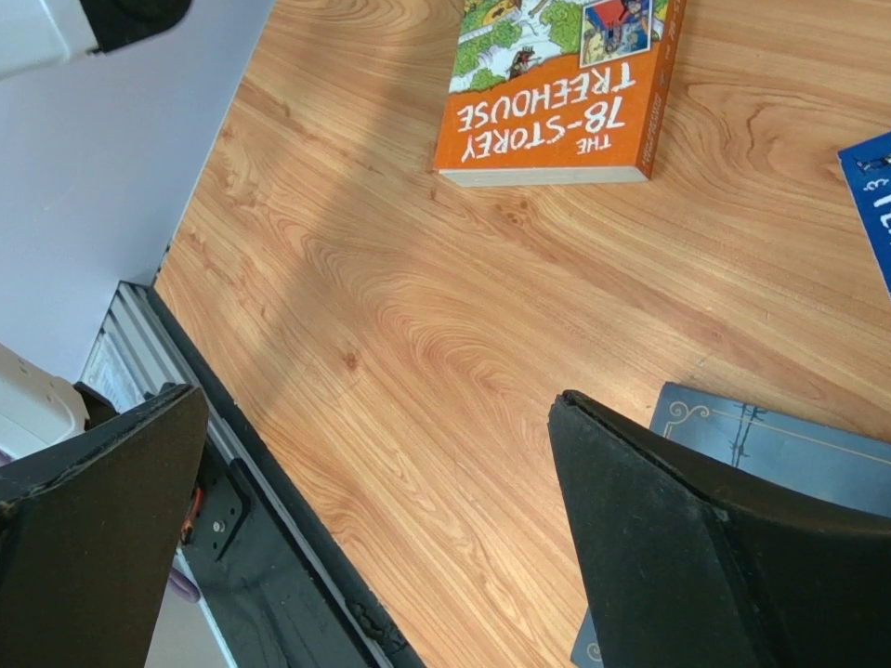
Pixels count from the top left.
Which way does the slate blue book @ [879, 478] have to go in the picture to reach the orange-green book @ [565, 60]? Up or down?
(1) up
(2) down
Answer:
1
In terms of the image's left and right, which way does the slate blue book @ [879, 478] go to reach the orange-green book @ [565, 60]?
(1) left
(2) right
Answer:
1
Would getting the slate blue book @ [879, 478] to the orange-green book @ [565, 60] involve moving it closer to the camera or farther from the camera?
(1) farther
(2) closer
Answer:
1
